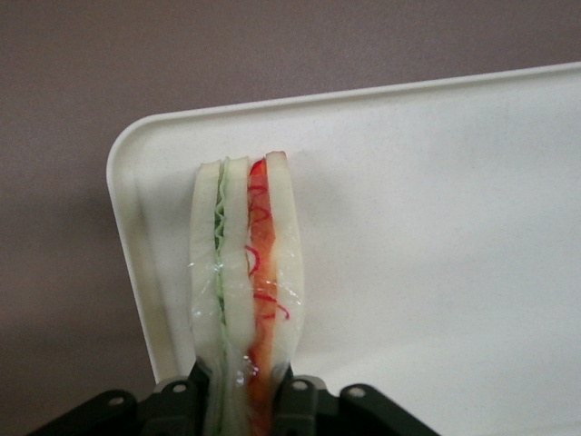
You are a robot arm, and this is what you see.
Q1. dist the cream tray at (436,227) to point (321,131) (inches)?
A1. approx. 3.7 in

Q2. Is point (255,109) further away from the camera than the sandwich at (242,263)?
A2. yes

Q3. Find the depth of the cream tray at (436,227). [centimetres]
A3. approx. 22.3 cm

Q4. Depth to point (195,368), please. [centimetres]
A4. approx. 13.1 cm

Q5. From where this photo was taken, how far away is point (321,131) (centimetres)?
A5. approx. 20.8 cm

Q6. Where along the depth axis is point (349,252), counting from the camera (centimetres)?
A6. approx. 22.3 cm

